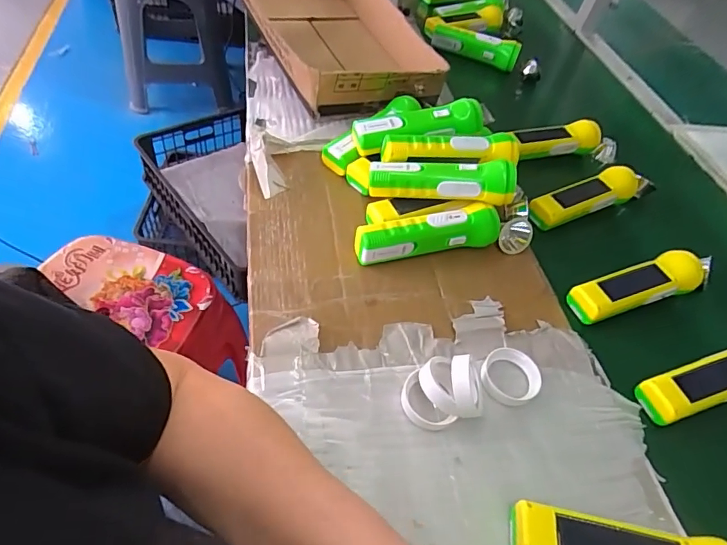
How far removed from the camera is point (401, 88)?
0.616 meters

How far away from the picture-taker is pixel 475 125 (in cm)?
55.2

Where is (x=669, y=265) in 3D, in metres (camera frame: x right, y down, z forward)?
(0.325, -0.008, 0.496)

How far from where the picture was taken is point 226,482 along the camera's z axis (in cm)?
25.6

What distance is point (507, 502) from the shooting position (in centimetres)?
36.8

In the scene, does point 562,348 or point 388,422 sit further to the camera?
point 562,348

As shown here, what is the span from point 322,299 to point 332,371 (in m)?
0.079

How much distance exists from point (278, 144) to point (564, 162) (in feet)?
1.304

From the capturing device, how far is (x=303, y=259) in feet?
1.624

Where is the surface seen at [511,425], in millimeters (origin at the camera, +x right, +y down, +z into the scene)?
(130, 134, 409)

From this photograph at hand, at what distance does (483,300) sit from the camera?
0.486 metres

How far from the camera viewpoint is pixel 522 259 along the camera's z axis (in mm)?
525

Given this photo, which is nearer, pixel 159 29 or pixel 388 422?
pixel 388 422

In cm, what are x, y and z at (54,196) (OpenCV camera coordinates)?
(-119.5, -29.4, 180.0)

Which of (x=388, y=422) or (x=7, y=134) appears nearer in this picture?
(x=388, y=422)

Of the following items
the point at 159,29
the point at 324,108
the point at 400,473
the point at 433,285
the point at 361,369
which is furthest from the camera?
the point at 159,29

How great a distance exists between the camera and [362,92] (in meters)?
0.604

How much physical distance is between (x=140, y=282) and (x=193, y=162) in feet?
2.419

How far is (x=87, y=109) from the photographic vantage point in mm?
1630

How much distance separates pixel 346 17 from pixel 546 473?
732 mm

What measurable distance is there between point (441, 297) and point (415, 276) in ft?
0.118

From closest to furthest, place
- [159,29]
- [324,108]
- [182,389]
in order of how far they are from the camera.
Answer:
[182,389], [324,108], [159,29]

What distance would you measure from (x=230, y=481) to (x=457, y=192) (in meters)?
0.360
